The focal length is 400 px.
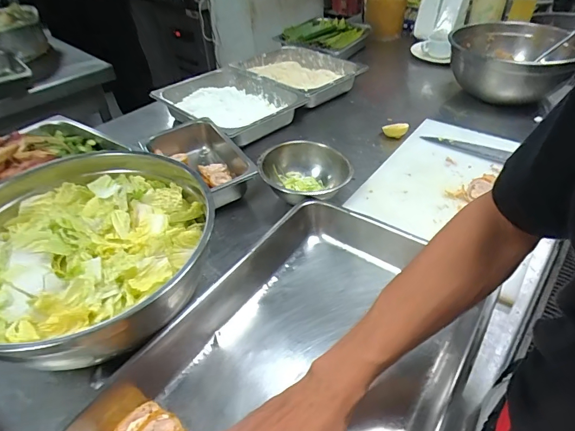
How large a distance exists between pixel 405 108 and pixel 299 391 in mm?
1017

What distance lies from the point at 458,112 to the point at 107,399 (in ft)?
3.38

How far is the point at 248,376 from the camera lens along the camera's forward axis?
0.51 metres

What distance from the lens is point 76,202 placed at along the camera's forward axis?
0.62 metres

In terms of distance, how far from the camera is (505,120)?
3.412 ft

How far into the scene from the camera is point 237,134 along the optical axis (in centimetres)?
86.6

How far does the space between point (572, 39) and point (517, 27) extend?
147 mm

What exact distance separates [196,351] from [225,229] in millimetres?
243

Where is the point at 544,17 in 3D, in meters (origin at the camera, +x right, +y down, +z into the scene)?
(1.202, -0.925, 1.866)

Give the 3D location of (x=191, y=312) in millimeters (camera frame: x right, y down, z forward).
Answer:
(-126, 127, 526)

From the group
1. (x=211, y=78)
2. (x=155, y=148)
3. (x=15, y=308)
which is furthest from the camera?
(x=211, y=78)

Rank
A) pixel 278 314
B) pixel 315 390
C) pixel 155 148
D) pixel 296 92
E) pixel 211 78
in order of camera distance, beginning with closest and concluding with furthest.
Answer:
pixel 315 390 < pixel 278 314 < pixel 155 148 < pixel 296 92 < pixel 211 78

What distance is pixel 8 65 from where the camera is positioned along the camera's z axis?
1.48 m

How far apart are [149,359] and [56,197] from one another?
30.1 centimetres

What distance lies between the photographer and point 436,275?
38.6 cm

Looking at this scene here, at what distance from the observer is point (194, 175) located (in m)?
0.59

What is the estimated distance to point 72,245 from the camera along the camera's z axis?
1.767 ft

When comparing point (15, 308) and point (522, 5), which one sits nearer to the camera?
point (15, 308)

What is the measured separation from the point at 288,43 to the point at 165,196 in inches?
40.11

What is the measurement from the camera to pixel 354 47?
1.44 meters

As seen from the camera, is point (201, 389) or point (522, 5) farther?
point (522, 5)

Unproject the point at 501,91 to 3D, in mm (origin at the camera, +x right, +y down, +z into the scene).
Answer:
(572, -333, 1068)

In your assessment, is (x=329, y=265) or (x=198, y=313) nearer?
(x=198, y=313)
